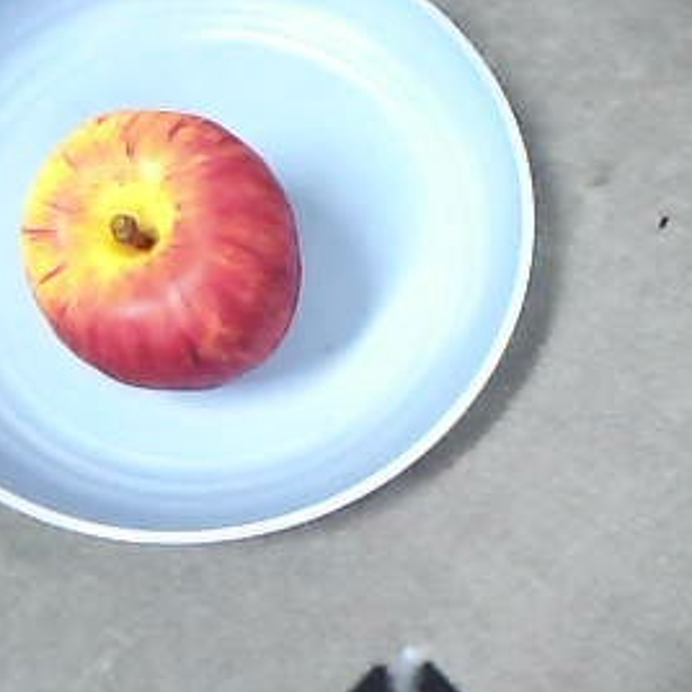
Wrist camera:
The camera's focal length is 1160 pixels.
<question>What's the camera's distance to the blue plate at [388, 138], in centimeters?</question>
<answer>I'd estimate 37.5 cm.</answer>
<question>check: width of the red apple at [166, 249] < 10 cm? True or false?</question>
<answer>True.</answer>
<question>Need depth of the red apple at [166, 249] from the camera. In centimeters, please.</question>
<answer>The depth is 28.9 cm.</answer>
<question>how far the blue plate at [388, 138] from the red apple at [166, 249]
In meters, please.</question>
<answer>It's about 0.115 m.</answer>
